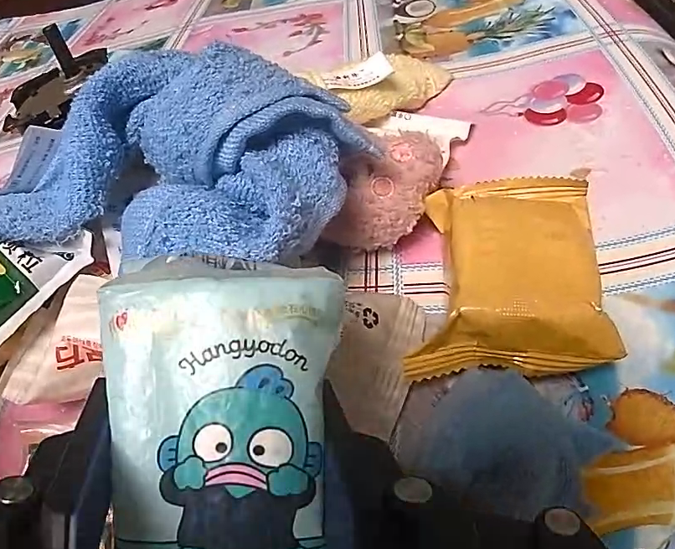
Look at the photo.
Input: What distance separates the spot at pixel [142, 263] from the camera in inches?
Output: about 5.6 in
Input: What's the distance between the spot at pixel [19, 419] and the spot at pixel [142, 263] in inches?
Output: about 3.4 in
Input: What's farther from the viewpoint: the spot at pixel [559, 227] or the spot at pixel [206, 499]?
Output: the spot at pixel [559, 227]
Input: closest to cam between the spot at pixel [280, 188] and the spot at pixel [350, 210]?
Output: the spot at pixel [280, 188]
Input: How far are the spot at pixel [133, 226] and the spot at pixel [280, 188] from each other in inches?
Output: about 1.9 in
